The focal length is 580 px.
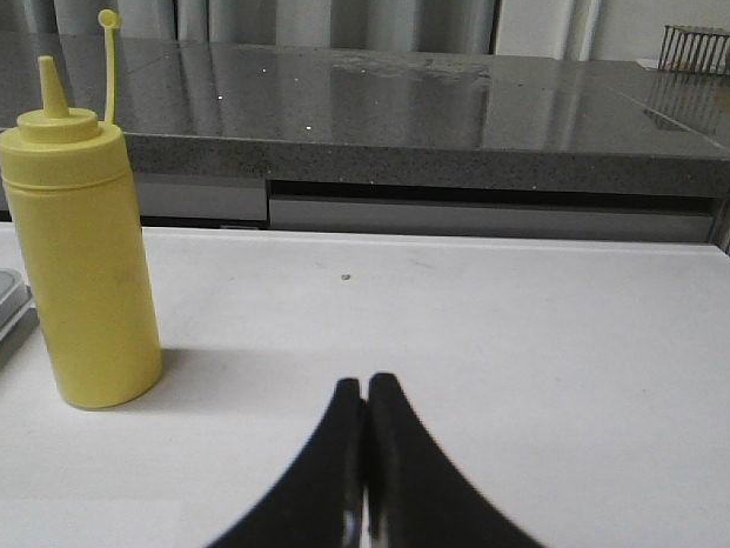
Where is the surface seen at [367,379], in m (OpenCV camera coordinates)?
(0.002, 0.071, 0.394)

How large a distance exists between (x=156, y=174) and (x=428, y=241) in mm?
273

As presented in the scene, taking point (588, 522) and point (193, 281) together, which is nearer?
point (588, 522)

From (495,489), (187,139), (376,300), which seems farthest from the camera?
(187,139)

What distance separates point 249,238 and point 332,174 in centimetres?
10.4

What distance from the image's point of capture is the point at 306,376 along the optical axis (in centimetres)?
39.3

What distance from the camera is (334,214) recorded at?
1.944 feet

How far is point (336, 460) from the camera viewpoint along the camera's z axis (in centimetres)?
8.3

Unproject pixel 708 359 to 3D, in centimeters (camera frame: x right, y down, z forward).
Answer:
(25.0, 6.2, 42.6)

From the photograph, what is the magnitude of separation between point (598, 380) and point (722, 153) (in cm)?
31.5

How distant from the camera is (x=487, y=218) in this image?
59.2 cm

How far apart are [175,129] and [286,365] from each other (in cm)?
28.3

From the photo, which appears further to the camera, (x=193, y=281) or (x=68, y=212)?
(x=193, y=281)

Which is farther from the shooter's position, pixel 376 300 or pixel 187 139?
pixel 187 139

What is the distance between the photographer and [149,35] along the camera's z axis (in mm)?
1075

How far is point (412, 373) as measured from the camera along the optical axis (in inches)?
15.76

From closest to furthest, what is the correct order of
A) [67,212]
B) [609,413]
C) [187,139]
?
[67,212] < [609,413] < [187,139]

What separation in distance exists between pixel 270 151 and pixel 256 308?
0.538ft

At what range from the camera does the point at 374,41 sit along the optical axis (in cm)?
112.2

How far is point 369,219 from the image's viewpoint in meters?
0.594

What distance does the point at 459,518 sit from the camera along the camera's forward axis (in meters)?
0.069

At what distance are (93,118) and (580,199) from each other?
465 millimetres

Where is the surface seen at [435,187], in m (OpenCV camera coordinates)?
(0.072, -0.089, 0.592)
